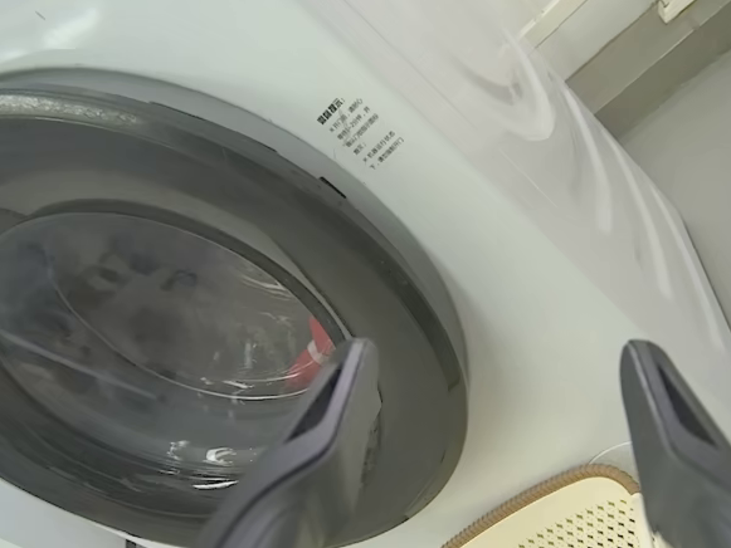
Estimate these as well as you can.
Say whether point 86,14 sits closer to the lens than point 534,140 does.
yes

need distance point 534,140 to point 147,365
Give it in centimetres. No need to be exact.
42 centimetres

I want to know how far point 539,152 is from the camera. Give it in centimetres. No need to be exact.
Approximately 47 centimetres.

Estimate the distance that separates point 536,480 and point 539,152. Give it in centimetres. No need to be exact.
Approximately 30 centimetres.

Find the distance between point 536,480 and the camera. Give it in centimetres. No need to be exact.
I'd estimate 55 centimetres.

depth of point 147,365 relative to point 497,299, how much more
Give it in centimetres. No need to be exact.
by 21 centimetres

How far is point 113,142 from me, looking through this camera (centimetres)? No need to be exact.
Maybe 37 centimetres.

